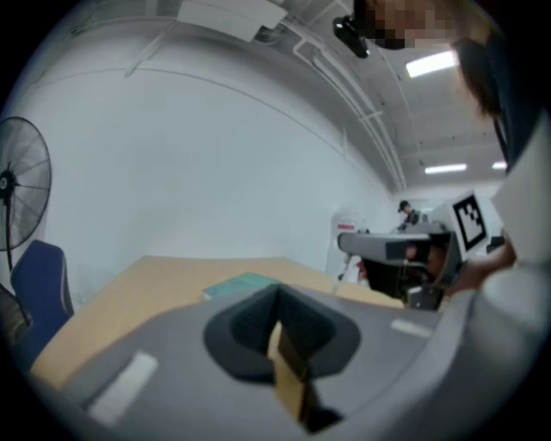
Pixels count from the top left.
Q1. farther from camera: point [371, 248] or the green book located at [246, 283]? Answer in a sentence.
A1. Out of point [371, 248] and the green book located at [246, 283], the one further from the camera is the green book located at [246, 283].

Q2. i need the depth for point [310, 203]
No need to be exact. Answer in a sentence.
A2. Seen from the camera, point [310, 203] lies at a depth of 122 centimeters.

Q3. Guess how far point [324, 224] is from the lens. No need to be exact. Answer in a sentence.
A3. From the lens, point [324, 224] is about 134 centimeters away.

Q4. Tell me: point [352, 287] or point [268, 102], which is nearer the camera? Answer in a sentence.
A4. Between point [352, 287] and point [268, 102], the lens is nearest to point [352, 287].

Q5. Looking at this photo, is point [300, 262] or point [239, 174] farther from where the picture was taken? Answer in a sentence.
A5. In terms of distance to the camera, between point [300, 262] and point [239, 174] the larger belongs to point [300, 262].

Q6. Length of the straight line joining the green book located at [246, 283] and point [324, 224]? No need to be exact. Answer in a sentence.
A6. distance from the green book located at [246, 283] to point [324, 224] is roughly 112 centimeters

